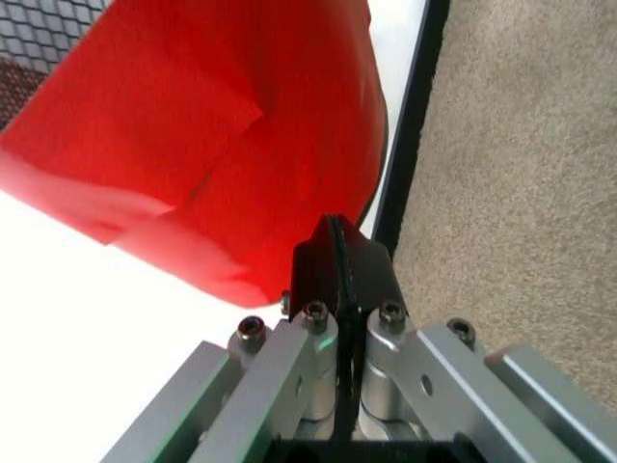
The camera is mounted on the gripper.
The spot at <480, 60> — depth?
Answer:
~45.8 centimetres.
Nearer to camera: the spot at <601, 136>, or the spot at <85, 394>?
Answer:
The spot at <601, 136>.
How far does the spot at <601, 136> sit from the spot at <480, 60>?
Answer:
~20.4 centimetres.
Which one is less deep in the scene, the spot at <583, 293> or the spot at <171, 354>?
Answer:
The spot at <583, 293>.
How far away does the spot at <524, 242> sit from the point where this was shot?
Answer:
~33.4 centimetres.
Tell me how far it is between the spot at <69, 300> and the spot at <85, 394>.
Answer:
~8.3 centimetres.
